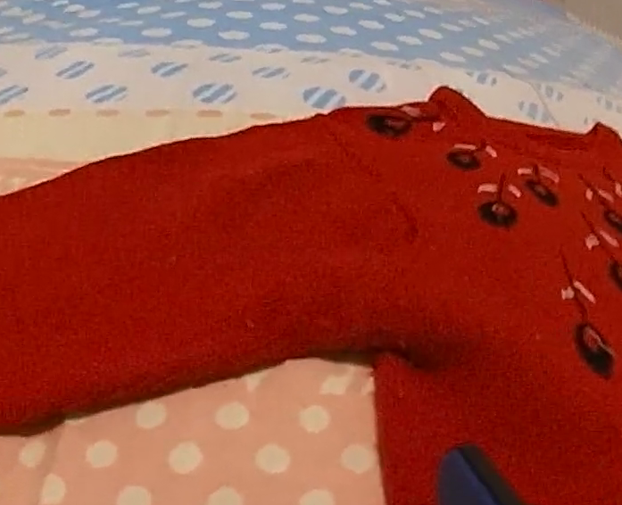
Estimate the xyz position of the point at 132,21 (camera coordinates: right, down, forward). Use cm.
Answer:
(-17.5, -24.4, 51.0)

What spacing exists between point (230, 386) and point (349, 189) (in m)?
0.124

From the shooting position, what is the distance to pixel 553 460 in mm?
143

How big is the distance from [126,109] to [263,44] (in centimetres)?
19.2

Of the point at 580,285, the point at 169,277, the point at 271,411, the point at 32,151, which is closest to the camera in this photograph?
the point at 271,411

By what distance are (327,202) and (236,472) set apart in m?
0.135

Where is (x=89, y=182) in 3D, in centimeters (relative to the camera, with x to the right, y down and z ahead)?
(-10.1, -3.4, 23.6)

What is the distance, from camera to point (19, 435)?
137 millimetres

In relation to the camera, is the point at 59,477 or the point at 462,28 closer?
the point at 59,477

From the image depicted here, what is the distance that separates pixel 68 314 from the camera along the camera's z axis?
6.69 inches

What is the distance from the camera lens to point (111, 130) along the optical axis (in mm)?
295

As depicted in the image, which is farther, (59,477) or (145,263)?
(145,263)

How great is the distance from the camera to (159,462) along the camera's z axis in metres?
0.137

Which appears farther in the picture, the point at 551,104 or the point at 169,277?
the point at 551,104

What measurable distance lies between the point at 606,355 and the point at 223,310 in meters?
0.145

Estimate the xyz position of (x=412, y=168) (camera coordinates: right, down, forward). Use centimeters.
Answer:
(5.5, -4.4, 28.4)

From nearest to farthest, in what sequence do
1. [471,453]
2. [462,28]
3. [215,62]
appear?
[471,453] → [215,62] → [462,28]

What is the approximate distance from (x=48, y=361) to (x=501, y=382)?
0.144 metres

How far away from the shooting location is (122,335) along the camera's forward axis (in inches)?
6.54

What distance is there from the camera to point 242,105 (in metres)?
0.337

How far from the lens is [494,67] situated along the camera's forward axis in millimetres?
513

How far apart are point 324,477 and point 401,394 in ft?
0.113

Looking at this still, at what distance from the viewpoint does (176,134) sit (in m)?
0.298
